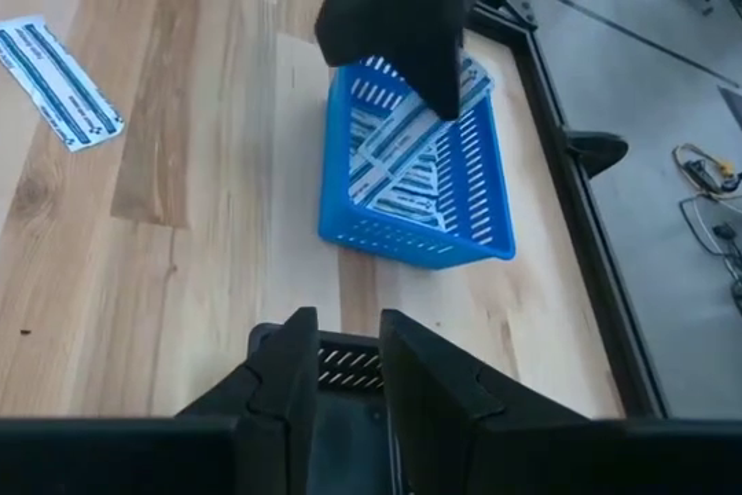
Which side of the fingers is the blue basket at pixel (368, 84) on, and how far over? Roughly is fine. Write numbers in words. Three centimetres to the right
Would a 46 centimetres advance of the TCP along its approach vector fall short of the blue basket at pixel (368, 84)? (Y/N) N
